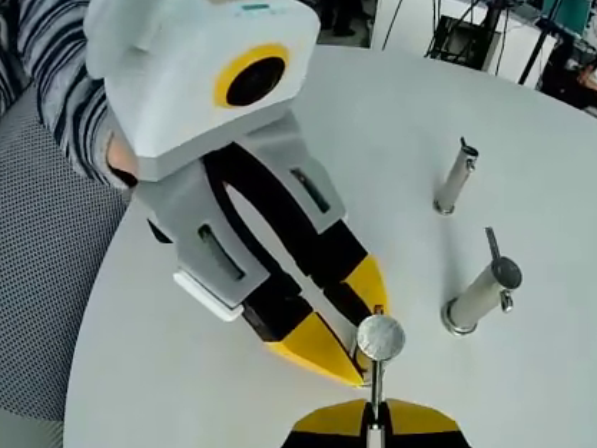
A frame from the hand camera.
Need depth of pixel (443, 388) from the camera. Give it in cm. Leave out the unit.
14.5
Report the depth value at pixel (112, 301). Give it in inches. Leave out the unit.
7.8
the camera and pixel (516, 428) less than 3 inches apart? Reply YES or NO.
NO
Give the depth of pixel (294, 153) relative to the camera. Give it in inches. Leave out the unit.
5.8
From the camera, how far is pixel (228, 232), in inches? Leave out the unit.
4.7
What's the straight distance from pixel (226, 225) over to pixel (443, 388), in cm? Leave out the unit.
15.1
